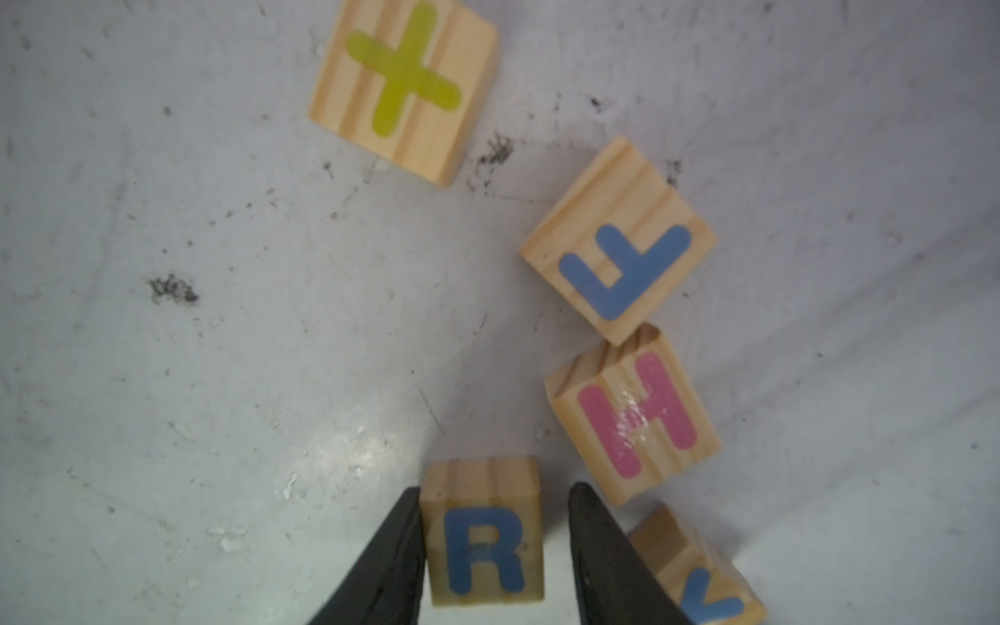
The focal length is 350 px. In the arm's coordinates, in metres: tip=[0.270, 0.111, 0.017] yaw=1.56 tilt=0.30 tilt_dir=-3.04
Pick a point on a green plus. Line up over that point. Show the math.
Green plus: pixel (402, 89)
Where the gripper would land: (495, 505)
Error right in the picture ≈ -0.018 m
Error up in the picture ≈ 0.093 m
Picture right, in the arm's axes = (cos(yaw), sin(yaw)) = (cos(1.56), sin(1.56)) = (0.011, 1.000)
Picture up, in the arm's axes = (-sin(yaw), cos(yaw)) = (-1.000, 0.011)
Move = error right × picture right + error up × picture up = -0.018 × (0.011, 1.000) + 0.093 × (-1.000, 0.011) = (-0.093, -0.017) m
New position = tip + move = (0.270, 0.111) + (-0.093, -0.017) = (0.177, 0.094) m
Distance to move = √((-0.093)² + (-0.017)²) = 0.095 m
Lined up to begin with (within 0.02 m)? 0.095 ≥ 0.02, so no
